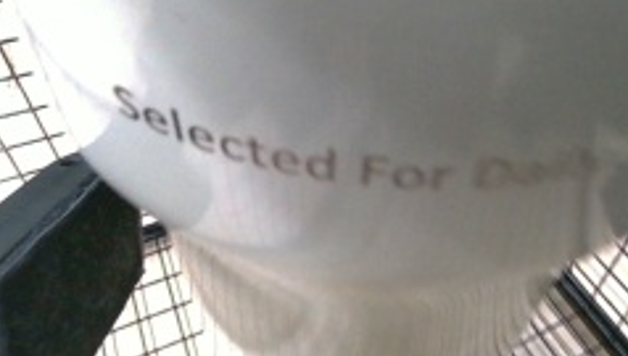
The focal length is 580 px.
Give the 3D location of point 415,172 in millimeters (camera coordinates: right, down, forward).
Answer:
(7, 0, 38)

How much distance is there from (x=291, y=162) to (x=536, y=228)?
0.94 inches

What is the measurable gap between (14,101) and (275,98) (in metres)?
0.30

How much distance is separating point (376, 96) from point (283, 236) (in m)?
0.01

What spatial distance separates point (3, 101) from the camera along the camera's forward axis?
29.8 centimetres

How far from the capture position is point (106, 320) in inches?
3.32

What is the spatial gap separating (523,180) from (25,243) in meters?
0.05

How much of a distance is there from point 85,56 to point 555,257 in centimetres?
4.6

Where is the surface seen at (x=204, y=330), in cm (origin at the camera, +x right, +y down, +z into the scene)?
(-3.9, 5.5, 21.6)

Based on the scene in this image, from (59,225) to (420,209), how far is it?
4.5 cm

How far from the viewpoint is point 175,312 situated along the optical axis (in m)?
0.22

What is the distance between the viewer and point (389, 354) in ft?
0.27

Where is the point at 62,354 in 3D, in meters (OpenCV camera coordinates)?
(-0.031, 0.021, 0.073)

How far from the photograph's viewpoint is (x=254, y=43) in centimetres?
3.5

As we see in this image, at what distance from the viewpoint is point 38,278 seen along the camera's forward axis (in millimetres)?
67

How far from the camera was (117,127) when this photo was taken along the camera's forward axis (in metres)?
0.05

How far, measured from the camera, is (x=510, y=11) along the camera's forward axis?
3.4 centimetres

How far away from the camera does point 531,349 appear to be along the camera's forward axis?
0.21 meters
